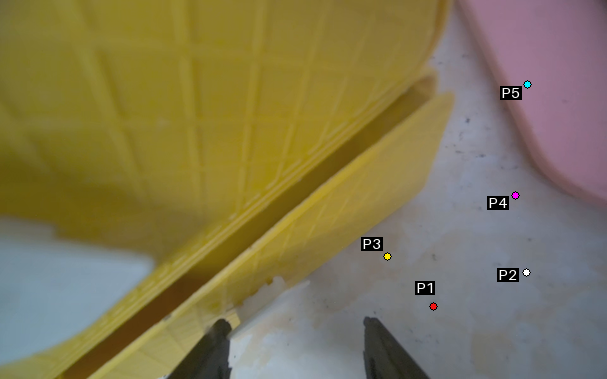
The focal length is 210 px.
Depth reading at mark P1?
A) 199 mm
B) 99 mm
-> B) 99 mm
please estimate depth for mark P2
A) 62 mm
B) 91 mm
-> B) 91 mm
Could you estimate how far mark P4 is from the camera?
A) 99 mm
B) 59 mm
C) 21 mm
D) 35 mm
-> A) 99 mm
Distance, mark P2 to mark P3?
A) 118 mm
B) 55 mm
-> B) 55 mm
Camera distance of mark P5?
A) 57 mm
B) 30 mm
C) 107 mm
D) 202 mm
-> C) 107 mm
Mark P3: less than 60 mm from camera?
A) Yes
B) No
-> B) No
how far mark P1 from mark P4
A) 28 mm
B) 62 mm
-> B) 62 mm
